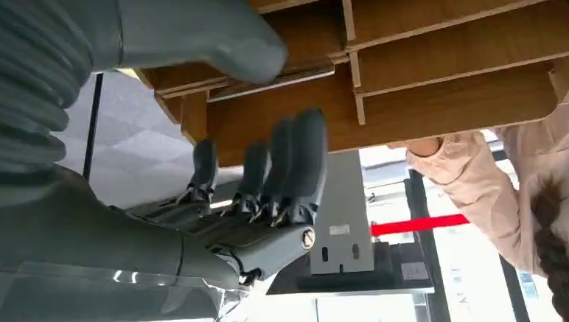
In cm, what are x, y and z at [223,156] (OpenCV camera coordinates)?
(-3.9, -0.3, 20.4)

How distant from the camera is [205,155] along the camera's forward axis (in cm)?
18.3

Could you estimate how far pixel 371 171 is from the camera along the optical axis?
3.367m

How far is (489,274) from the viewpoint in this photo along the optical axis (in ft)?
9.372

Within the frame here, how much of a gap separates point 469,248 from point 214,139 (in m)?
3.401

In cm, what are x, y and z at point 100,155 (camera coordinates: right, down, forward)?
(-135.0, -4.3, 231.3)

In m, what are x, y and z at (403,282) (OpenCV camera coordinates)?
(0.354, 0.363, 0.946)

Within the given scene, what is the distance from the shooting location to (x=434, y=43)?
16.1 centimetres

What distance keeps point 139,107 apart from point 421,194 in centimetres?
275.1

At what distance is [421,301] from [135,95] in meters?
3.072

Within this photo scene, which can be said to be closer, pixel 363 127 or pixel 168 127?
pixel 363 127

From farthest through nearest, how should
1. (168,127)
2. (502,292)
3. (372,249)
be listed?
(502,292), (168,127), (372,249)

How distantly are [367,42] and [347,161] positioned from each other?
3.335 ft

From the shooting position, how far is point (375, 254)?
1071 mm

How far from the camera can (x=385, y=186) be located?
11.329 feet

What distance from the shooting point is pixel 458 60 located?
155mm

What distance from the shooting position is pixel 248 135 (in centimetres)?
20.4

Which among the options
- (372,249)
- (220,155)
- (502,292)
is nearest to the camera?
(220,155)

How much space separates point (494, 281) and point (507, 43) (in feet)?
11.142

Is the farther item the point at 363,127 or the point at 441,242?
the point at 441,242

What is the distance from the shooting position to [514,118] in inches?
6.47

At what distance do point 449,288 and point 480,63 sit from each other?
3377mm

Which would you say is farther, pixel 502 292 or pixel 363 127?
pixel 502 292
